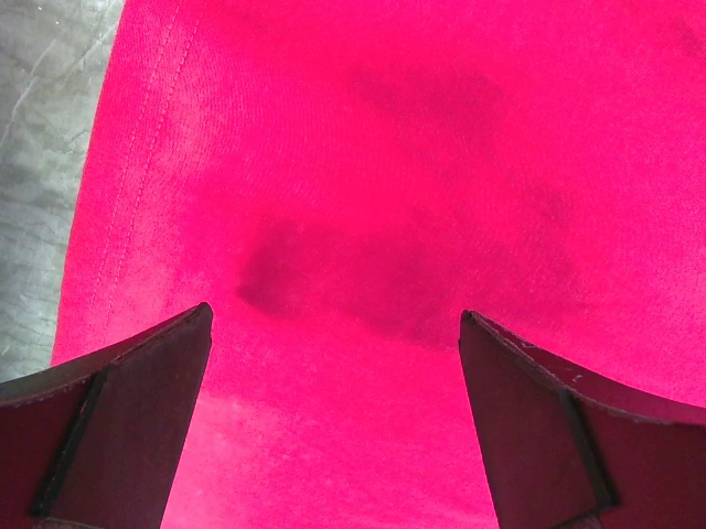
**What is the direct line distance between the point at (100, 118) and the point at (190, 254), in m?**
approximately 0.055 meters

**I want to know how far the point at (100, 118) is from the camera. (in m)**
approximately 0.145 meters

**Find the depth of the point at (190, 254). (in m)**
approximately 0.164 meters

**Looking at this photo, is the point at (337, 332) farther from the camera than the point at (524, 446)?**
yes

